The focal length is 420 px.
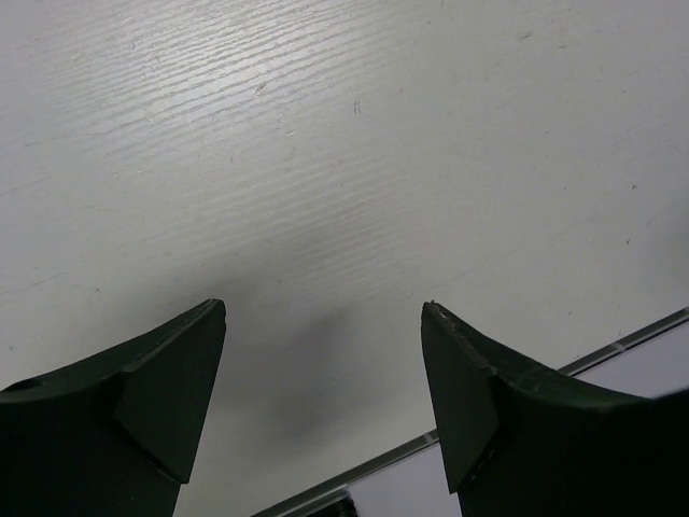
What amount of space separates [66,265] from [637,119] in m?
0.331

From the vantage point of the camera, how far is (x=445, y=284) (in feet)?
0.823

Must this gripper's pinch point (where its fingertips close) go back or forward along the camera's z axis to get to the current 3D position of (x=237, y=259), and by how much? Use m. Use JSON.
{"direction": "forward", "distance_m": 0.071}

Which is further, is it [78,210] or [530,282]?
[530,282]

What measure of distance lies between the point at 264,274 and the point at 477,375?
0.154 meters

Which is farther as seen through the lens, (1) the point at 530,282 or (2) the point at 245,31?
(1) the point at 530,282

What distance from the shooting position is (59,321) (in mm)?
208

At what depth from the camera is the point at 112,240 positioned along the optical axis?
0.205 meters

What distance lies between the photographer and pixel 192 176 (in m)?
0.207

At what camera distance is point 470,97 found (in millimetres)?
229

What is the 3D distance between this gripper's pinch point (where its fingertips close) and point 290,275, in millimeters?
82

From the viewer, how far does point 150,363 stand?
0.301 ft

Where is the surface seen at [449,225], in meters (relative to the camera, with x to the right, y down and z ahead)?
(0.065, -0.021, 0.243)

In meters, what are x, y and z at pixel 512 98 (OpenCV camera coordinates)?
(0.099, -0.092, 0.234)

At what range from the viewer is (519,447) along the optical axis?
69 millimetres

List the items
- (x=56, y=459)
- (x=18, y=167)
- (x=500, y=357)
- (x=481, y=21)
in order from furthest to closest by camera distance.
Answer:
1. (x=481, y=21)
2. (x=18, y=167)
3. (x=500, y=357)
4. (x=56, y=459)

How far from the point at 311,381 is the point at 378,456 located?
71mm

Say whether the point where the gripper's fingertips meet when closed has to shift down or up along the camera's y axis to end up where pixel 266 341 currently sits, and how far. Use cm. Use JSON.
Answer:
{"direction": "down", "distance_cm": 2.7}

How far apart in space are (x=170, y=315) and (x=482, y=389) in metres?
0.177

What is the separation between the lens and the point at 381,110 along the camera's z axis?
22.0 cm

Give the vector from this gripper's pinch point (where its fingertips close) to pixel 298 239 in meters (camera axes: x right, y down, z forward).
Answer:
(-0.015, -0.029, 0.076)

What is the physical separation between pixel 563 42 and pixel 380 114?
0.375ft

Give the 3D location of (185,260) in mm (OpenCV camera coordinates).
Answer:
(-77, -1, 215)

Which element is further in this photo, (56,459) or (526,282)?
(526,282)

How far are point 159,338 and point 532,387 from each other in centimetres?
8.4

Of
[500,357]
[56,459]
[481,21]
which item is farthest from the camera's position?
[481,21]

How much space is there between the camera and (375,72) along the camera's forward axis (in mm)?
215
